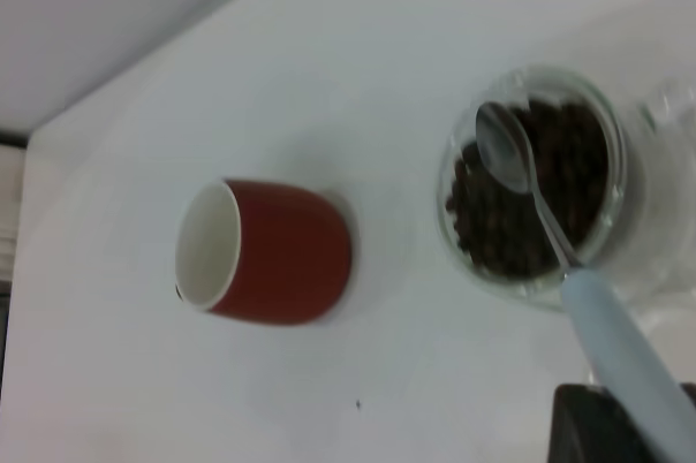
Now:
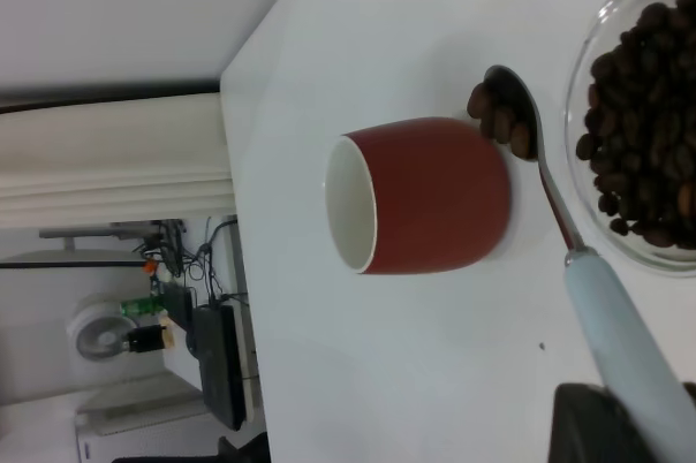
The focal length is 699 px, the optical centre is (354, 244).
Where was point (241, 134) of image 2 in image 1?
[44, 193]
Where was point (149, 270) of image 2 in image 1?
out of view
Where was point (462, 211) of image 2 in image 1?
[311, 269]
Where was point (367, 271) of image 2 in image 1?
[212, 308]
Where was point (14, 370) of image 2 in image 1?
out of view
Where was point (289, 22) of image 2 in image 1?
[138, 94]
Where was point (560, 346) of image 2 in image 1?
[375, 403]
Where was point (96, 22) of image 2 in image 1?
out of view
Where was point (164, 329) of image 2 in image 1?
out of view
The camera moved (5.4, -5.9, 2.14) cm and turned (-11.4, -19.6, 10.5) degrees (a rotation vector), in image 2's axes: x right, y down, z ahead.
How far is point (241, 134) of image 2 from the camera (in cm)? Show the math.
Same point in image 1: (44, 193)
Lens distortion: small
Corrected for the turn = (44, 193) rotated by (11.4, 19.6, -10.5) degrees = (280, 93)
Parallax in y = 93 - 134 = -41 px
Pixels from centre = 93 - 244 = -151 px
Depth = (focal length · move down - pixels from centre · move ahead) / parallax = (699 · (-5.9) - (-151) · 2.14) / (-41) = (-4124.1 - (-323.14)) / (-41) = -3800.96 / (-41) = 92.7 cm
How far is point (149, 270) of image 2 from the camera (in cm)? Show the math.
Same point in image 1: out of view, so can't triangulate
Depth by eye ≈ 258.4 cm
